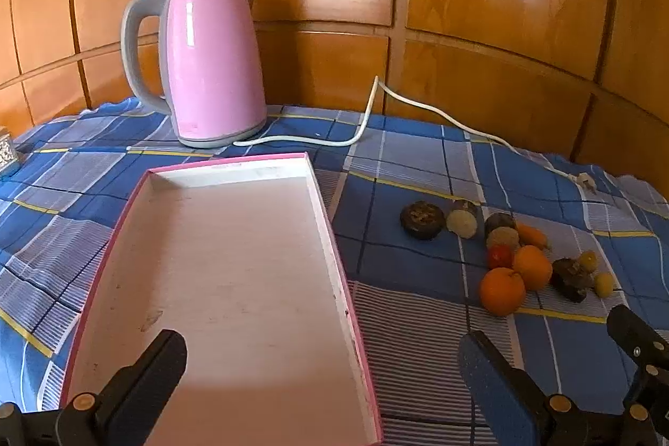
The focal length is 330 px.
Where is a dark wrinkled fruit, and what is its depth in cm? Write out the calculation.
Location: (422, 219)
Endpoints: (408, 205), (437, 234)
Span in the image = sqrt((437 - 408)^2 + (234 - 205)^2) = 41 px
Actual span ≈ 3.8 cm
Distance from the camera = focal length * actual span / span in the image = 330 * 3.8 / 41 = 30.6 cm
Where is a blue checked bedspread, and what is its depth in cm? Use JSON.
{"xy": [62, 217], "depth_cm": 31.6}
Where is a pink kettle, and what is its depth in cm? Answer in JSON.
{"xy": [210, 66], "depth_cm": 35.8}
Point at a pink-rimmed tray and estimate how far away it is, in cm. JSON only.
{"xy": [222, 252], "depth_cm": 26.9}
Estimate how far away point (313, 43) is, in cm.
48.6
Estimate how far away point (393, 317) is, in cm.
22.9
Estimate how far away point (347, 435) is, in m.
0.159
